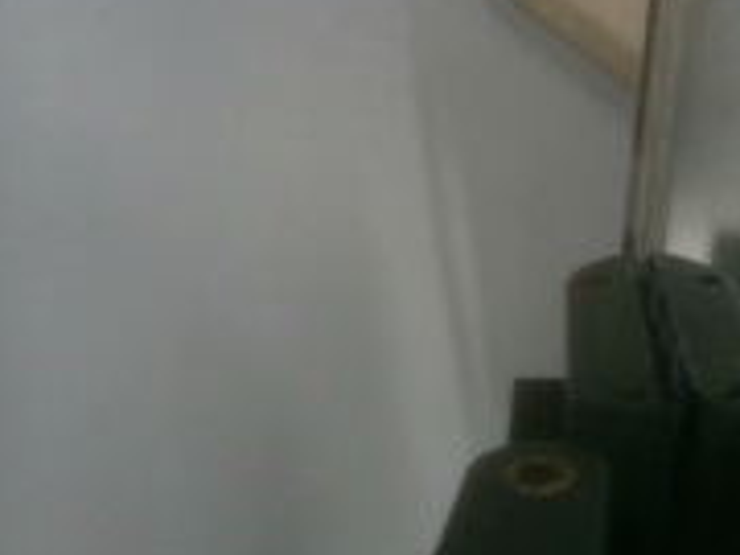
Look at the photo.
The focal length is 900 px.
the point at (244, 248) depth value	16.9 centimetres.
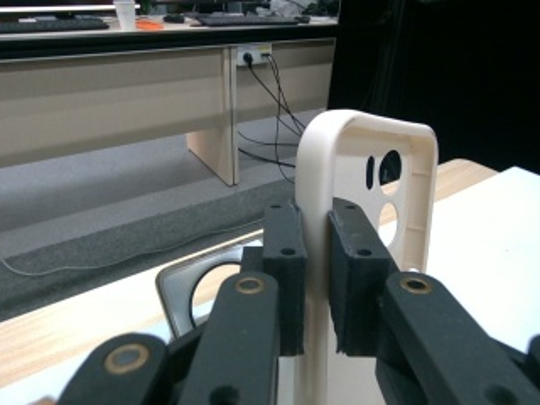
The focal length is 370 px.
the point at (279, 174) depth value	200.0 centimetres.
